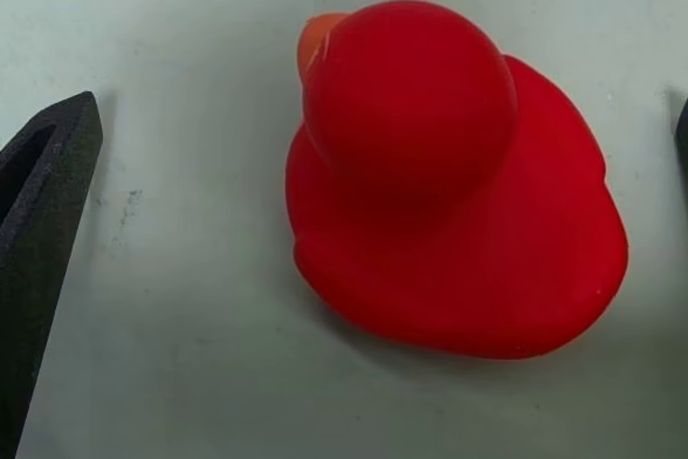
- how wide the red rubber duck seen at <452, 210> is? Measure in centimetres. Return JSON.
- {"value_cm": 4.5}
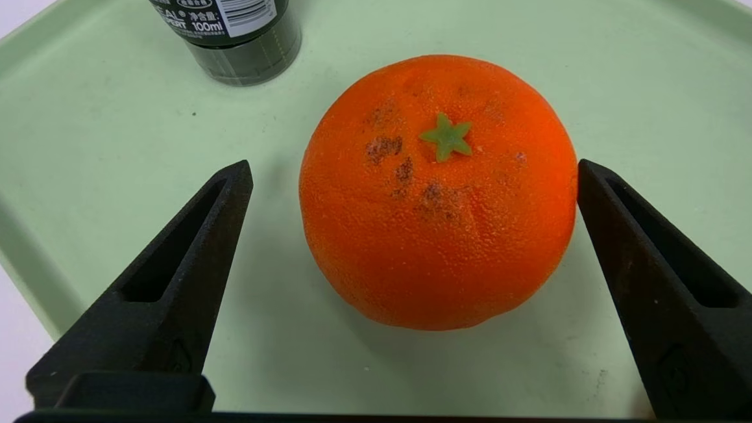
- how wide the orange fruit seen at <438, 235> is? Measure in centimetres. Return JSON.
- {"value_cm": 6.5}
